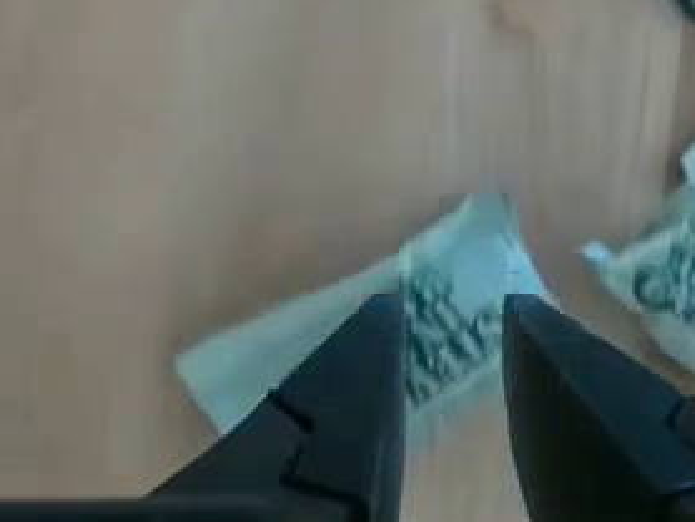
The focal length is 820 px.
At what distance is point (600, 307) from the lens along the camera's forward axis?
142 mm

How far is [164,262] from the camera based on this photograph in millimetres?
134

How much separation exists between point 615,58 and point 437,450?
0.246 ft

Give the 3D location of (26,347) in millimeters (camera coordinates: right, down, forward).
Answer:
(-50, 13, 132)

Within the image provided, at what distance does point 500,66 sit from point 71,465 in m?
0.10

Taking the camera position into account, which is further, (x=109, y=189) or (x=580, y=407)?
(x=109, y=189)

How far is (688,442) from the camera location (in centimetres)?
6.8

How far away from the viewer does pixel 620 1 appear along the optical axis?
0.464ft

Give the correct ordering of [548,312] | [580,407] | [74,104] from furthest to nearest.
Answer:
[74,104], [548,312], [580,407]

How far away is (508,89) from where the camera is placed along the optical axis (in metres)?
0.14

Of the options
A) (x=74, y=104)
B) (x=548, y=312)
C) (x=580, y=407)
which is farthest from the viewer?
(x=74, y=104)

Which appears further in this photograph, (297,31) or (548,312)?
(297,31)

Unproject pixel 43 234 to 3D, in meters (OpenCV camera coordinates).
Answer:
(-0.048, -0.004, 0.132)

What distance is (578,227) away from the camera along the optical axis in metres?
0.14

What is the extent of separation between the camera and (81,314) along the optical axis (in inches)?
5.23

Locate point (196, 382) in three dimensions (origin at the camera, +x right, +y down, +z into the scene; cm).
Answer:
(-2.3, 1.9, 13.2)

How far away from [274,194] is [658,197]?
2.66 inches

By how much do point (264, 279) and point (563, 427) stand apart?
6.3 centimetres

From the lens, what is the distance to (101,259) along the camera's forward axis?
133mm

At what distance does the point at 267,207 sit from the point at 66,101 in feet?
0.12

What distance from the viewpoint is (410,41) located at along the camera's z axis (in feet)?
0.45

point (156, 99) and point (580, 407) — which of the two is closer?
point (580, 407)

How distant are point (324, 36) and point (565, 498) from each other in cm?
8.4
